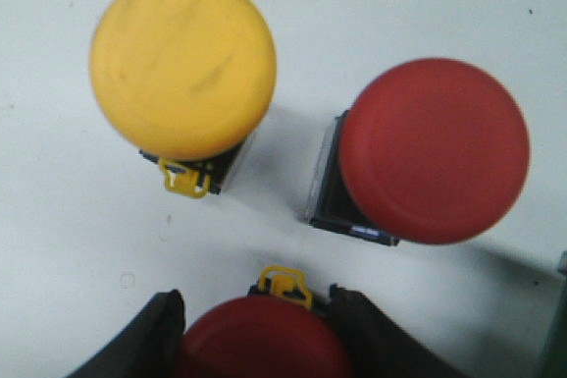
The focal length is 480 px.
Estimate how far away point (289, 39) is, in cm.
17.6
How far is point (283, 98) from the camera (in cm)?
17.5
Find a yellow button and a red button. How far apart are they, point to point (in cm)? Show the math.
Yellow button: pixel (182, 74), depth ≈ 9.7 cm
Red button: pixel (263, 377), depth ≈ 9.2 cm
Gap in the image plane ≈ 6.1 cm
Depth gap = 9.7 - 9.2 = 0.5 cm
Straight-line distance = sqrt(gap in the image plane^2 + depth gap^2) = sqrt(6.1^2 + 0.5^2) = 6.1 cm
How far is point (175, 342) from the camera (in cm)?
9.9
